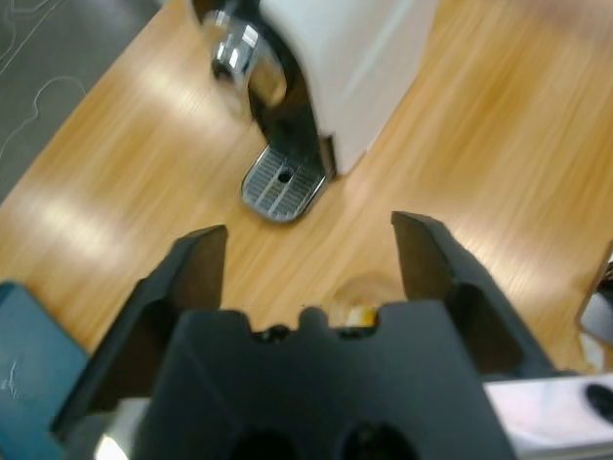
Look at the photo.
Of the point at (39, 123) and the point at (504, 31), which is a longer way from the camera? The point at (39, 123)
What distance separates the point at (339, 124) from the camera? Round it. About 0.25 metres
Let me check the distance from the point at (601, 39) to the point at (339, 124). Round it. About 0.39 metres
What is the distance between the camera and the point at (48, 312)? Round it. About 0.37 metres
